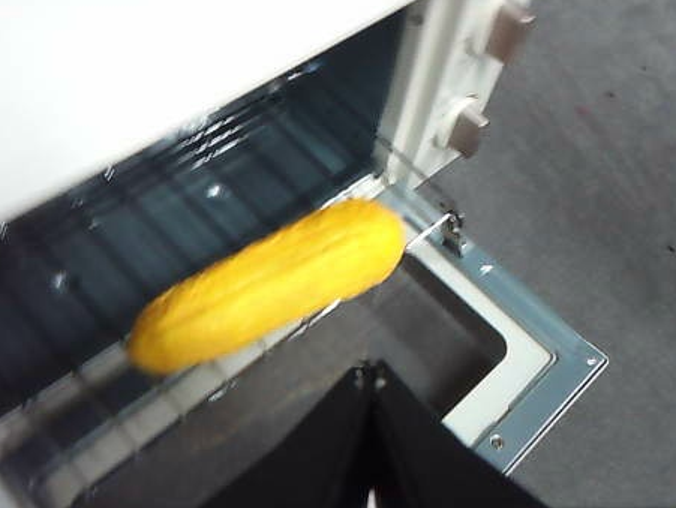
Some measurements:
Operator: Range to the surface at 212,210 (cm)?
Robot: 40.6 cm
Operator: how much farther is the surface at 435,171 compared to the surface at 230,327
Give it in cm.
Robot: 16.5 cm
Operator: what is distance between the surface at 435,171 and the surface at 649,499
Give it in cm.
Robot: 23.5 cm
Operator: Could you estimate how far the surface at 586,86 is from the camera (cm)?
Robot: 55.8 cm
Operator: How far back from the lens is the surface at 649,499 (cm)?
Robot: 38.2 cm
